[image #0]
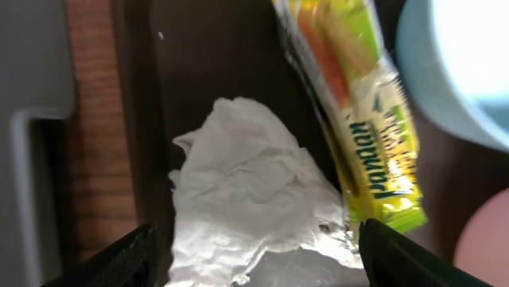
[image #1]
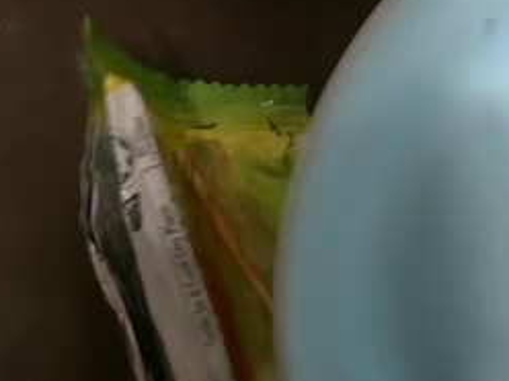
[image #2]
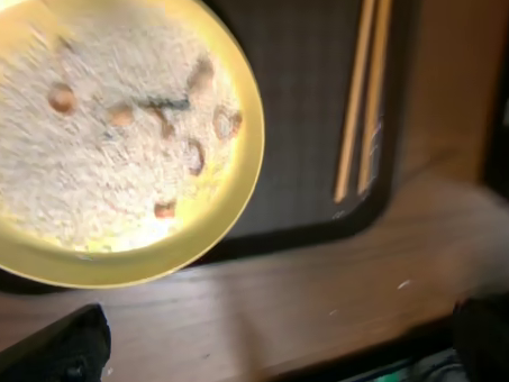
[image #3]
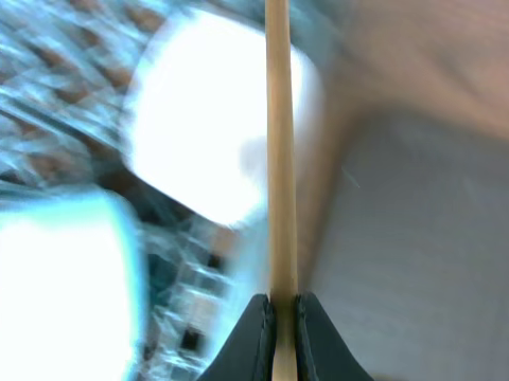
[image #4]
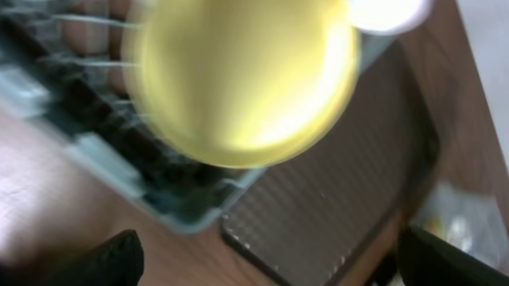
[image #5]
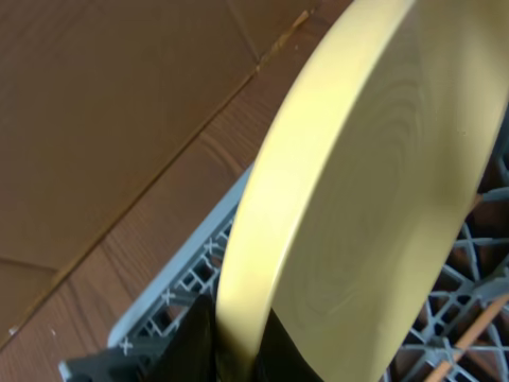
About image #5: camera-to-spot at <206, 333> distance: 7.3 cm
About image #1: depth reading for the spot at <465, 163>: 10.9 cm
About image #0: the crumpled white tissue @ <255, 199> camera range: 11.2 cm
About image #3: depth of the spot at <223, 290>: 25.3 cm
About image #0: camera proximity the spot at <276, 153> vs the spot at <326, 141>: the spot at <276, 153>
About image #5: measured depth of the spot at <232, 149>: 41.3 cm
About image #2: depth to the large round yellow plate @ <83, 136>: 21.6 cm
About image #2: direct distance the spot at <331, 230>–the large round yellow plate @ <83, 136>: 18.9 cm
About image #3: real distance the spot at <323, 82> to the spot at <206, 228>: 15.3 cm
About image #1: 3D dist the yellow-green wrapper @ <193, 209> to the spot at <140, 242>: 1.1 cm
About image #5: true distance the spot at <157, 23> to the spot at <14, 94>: 14.6 cm
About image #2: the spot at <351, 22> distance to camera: 23.8 cm
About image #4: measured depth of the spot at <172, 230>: 38.0 cm
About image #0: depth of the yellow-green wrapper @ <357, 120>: 12.1 cm
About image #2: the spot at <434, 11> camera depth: 25.1 cm
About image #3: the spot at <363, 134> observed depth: 27.7 cm
